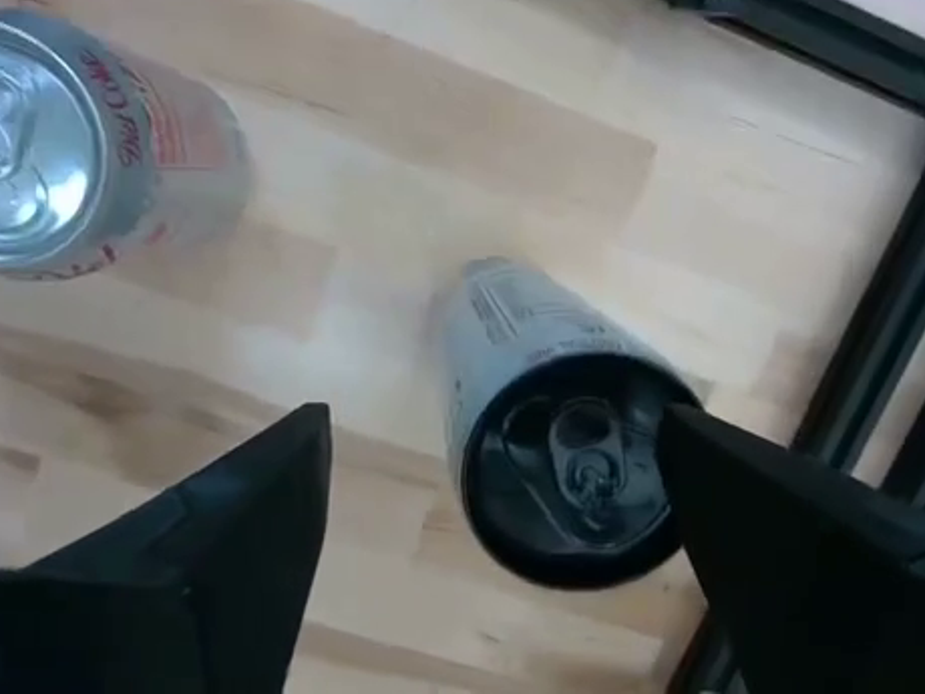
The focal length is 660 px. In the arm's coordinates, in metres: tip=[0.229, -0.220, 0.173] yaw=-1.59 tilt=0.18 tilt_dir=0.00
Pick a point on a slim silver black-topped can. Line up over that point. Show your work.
Slim silver black-topped can: pixel (566, 463)
Going straight down, the gripper lands at: (503, 397)
Gap right in the image ~ 0.014 m
Gap up in the image ~ -0.016 m
Image right, in the arm's axes = (cos(yaw), sin(yaw)) = (cos(-1.59), sin(-1.59)) = (-0.019, -1.000)
Image up, in the arm's axes = (-sin(yaw), cos(yaw)) = (1.000, -0.019)
Move = gap right * image right + gap up * image up = 0.014 * (-0.019, -1.000) + (-0.016) * (1.000, -0.019) = (-0.016, -0.014) m
Goal = tip + move = (0.229, -0.220) + (-0.016, -0.014) = (0.213, -0.234) m
Length of the move = sqrt((-0.016)**2 + (-0.014)**2) = 0.021 m
Lined up before moving (within 0.02 m)? 0.021 >= 0.02, so no
